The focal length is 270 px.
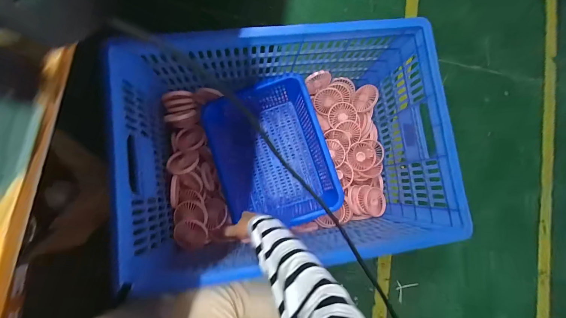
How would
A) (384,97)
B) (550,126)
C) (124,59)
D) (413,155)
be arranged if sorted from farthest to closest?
(550,126)
(384,97)
(413,155)
(124,59)

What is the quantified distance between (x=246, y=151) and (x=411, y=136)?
0.443m

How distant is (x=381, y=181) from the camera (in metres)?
0.821

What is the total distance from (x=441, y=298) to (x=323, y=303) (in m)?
0.946

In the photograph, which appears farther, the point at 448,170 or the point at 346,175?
the point at 346,175

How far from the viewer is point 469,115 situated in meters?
0.978

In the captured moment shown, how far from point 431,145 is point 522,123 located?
66.9cm

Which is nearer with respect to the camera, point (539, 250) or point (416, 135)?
point (416, 135)

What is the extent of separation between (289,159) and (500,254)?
3.081 feet

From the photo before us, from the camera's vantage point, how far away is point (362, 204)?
799 mm

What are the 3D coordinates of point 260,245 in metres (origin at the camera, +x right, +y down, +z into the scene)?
(-0.039, 0.150, 0.467)

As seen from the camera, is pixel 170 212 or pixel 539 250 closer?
pixel 170 212

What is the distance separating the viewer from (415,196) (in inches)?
26.68

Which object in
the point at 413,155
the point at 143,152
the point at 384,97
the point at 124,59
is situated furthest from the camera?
the point at 384,97

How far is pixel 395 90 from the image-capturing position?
2.296 ft

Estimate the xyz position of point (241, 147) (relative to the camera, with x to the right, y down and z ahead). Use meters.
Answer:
(-0.122, -0.033, 0.784)

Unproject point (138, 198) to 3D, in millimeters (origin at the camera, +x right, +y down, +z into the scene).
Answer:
(-286, 78, 531)

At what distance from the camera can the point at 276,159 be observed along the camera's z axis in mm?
788

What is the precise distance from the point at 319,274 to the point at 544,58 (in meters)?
1.186

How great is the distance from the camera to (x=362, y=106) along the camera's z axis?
79.2cm

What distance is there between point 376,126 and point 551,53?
72.9 centimetres

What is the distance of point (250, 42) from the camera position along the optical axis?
557 mm

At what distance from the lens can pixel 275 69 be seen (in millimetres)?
721
